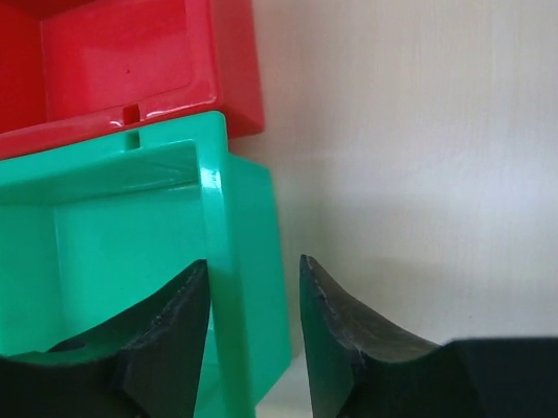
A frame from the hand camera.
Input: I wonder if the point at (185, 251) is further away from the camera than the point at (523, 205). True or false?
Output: True
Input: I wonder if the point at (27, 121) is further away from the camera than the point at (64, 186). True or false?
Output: True
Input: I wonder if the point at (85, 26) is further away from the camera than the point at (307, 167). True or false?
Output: True
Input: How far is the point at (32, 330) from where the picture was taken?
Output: About 23.0 cm
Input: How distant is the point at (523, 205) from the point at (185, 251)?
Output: About 16.5 cm
